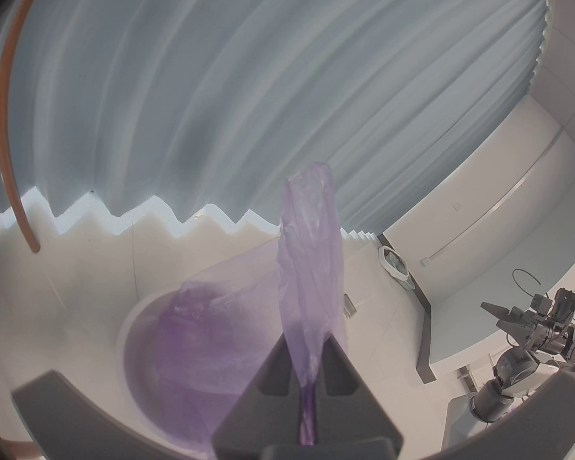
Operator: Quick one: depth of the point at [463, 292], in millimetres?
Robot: About 1241 millimetres
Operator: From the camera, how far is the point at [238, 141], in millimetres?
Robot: About 480 millimetres
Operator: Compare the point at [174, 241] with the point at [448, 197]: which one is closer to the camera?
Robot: The point at [174, 241]
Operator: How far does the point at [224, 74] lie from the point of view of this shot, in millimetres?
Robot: About 325 millimetres
